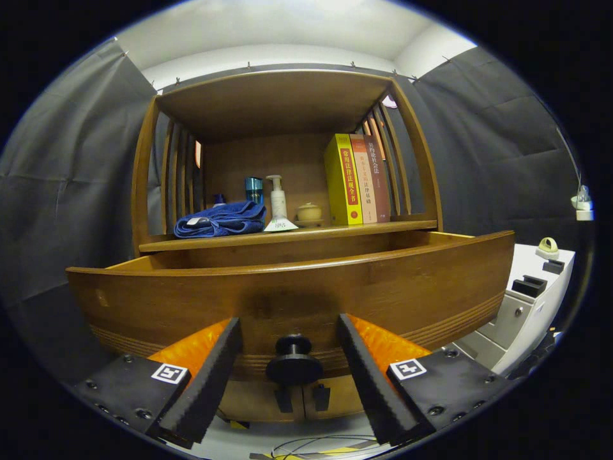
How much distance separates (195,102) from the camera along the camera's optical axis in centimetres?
35.2

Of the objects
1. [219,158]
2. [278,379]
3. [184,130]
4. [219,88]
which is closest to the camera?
[278,379]

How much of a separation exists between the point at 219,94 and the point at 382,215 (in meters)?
0.521

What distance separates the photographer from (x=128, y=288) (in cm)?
13.0

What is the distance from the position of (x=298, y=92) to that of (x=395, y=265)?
473mm

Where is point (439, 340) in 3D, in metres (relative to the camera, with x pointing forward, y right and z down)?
(0.159, 0.147, 0.131)

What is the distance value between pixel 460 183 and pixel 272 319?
1467mm

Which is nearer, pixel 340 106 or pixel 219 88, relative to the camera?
pixel 219 88

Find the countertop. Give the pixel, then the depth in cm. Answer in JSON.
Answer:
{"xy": [232, 243], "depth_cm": 31.1}

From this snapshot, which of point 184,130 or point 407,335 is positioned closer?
point 407,335

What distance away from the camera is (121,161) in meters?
0.664

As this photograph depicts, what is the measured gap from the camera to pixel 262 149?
64.9 cm

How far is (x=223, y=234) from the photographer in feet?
1.273

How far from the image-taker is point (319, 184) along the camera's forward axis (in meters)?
0.672

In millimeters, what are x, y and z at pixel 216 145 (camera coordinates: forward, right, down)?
(631, -307, -346)

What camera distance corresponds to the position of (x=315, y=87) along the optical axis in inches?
14.50

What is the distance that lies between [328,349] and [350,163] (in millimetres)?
475

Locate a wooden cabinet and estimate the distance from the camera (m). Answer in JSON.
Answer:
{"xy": [283, 101], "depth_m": 0.429}

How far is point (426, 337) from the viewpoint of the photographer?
159 mm
